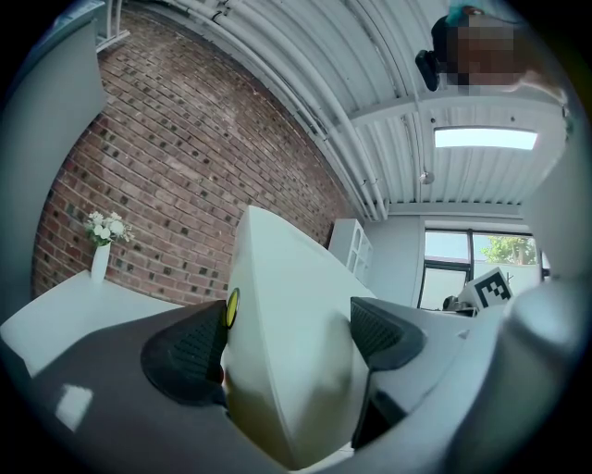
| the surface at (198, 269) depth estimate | 70.5cm |
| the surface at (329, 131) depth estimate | 119.3cm |
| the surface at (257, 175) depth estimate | 95.2cm |
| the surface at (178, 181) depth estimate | 60.3cm |
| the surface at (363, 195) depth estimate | 191.3cm |
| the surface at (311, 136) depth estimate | 136.3cm |
